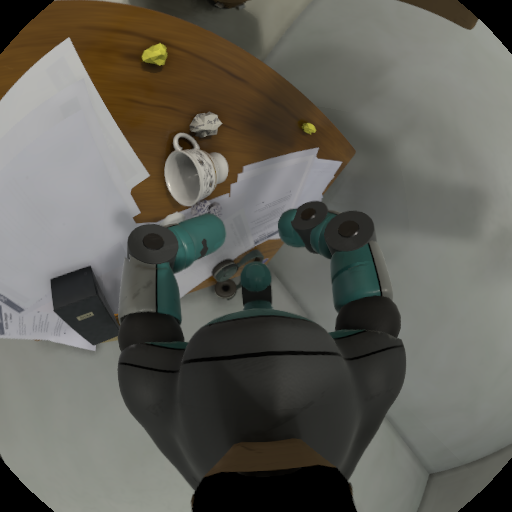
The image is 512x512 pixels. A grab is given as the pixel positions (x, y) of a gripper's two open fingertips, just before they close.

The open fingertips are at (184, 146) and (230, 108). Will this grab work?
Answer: No

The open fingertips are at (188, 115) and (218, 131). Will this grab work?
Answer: Yes

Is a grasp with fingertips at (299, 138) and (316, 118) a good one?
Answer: Yes

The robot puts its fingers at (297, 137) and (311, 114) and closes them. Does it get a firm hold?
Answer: Yes

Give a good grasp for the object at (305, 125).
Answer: [[301, 135], [312, 118]]

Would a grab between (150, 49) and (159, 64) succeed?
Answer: No

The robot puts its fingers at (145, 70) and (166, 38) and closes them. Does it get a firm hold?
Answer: Yes

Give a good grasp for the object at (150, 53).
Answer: [[153, 35], [155, 75]]

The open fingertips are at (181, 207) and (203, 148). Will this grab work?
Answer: Yes

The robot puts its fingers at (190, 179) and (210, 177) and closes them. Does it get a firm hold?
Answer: No

